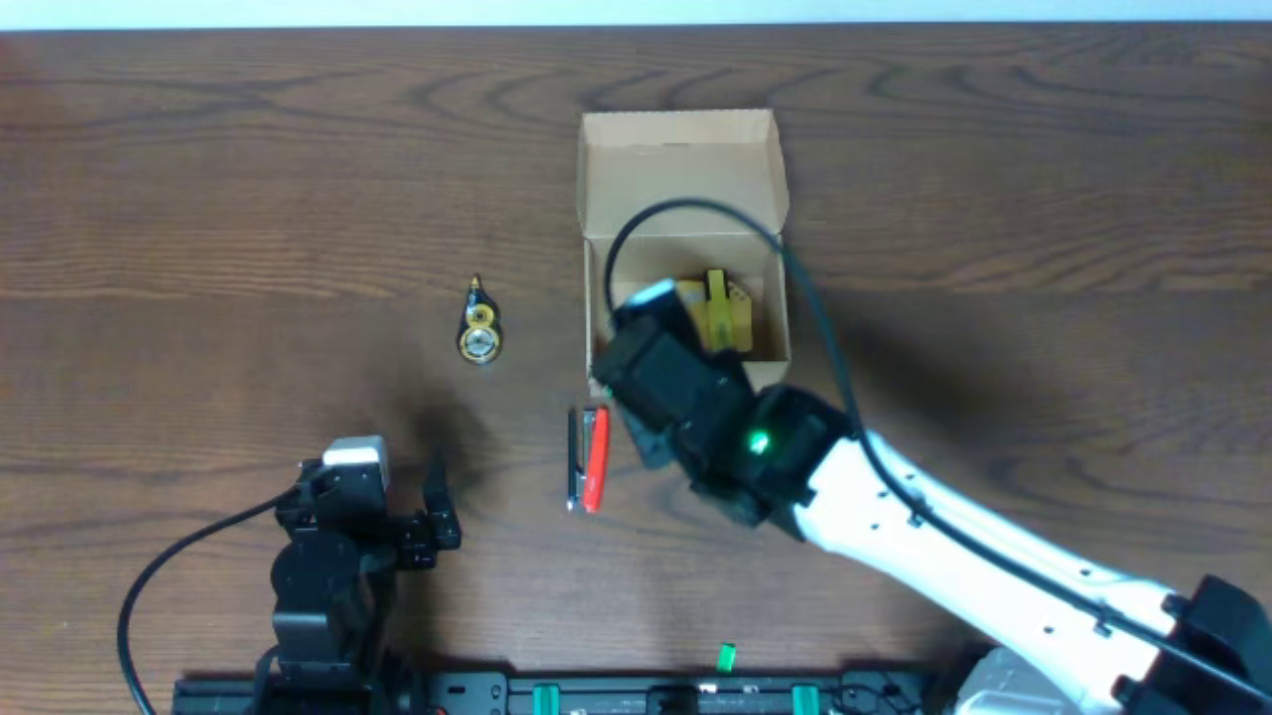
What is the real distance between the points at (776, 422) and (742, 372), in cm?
16.7
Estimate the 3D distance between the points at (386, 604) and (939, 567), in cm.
41.7
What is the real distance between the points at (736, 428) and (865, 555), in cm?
11.4
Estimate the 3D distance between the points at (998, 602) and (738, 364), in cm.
29.0
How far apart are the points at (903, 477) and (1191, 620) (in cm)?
14.3
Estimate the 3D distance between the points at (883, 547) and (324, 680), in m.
0.391
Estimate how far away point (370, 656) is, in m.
0.645
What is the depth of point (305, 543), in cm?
61.2
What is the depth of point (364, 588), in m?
0.616
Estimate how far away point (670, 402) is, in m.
0.549
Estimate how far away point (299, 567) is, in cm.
59.8
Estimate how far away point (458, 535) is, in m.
0.758
